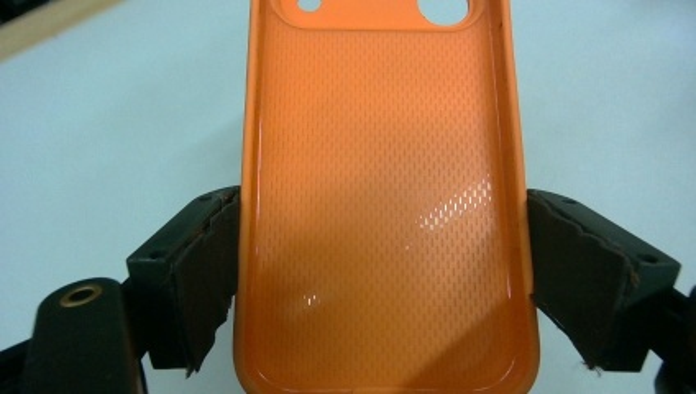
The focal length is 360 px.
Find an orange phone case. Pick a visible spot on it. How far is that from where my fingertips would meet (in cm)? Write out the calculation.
Where the fingertips would meet: at (378, 221), depth ≈ 11.4 cm
Orange phone case: at (384, 307), depth ≈ 8.7 cm
Forward = object depth − fingertip depth = 8.7 − 11.4 = -2.7 cm
Right of the fingertips ≈ -0.1 cm
Down from the fingertips ≈ 1.9 cm
Total distance = √(forward² + right² + down²) = √((-2.7)² + (-0.1)² + 1.9²) = 3.3 cm
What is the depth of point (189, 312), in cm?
6.6
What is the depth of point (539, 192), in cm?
8.7
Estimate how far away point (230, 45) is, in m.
0.256
